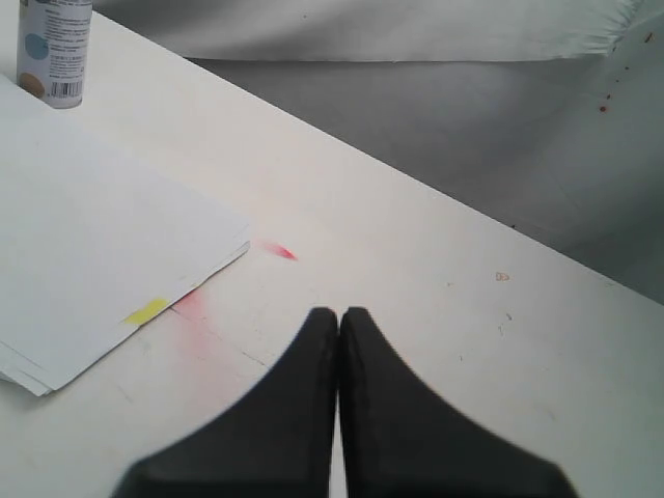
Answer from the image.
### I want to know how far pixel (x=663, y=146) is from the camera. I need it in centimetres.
81.5 cm.

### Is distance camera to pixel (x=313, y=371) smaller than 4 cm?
No.

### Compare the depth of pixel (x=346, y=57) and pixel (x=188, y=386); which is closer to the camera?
Pixel (x=188, y=386).

